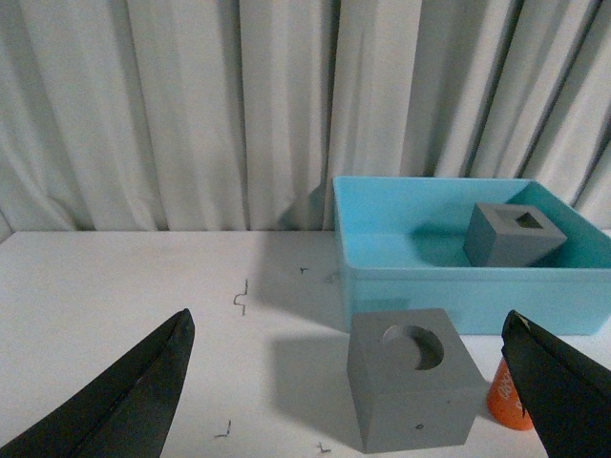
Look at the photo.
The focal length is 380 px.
- How far is the square-recess cube located at (x=508, y=236) from where the fingertips are?
(A) 43.8 centimeters
(B) 115.8 centimeters
(C) 71.2 centimeters
- (A) 43.8 centimeters
